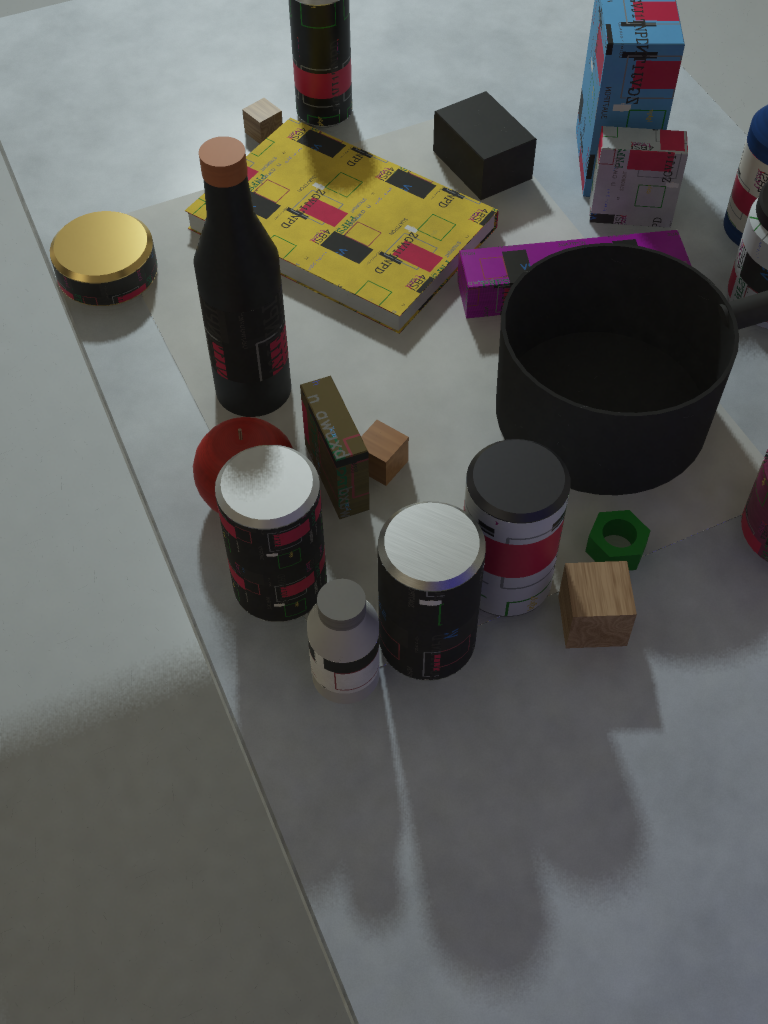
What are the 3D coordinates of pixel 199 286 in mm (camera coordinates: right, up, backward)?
(-130, 159, -892)

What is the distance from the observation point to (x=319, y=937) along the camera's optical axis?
760mm

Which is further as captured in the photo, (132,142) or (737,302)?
(132,142)

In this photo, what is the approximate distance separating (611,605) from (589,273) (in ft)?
0.932

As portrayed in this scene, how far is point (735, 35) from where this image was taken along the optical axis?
95.84 inches

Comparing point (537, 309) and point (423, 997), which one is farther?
point (537, 309)

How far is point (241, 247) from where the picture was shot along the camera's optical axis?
0.856 meters

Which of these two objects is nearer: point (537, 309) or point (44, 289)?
point (537, 309)

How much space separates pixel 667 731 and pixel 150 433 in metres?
0.444

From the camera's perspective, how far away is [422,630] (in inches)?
31.23

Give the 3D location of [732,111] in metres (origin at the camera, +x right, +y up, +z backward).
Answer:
(0.633, 0.728, -2.301)

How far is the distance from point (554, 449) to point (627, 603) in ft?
0.449

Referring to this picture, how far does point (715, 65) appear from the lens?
2.380 metres

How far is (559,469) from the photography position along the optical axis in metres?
0.801

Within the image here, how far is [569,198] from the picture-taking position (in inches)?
44.51

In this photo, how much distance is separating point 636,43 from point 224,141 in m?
0.379

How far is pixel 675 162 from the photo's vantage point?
105.0 cm

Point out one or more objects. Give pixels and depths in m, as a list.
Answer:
- box (484, 145): 1.102 m
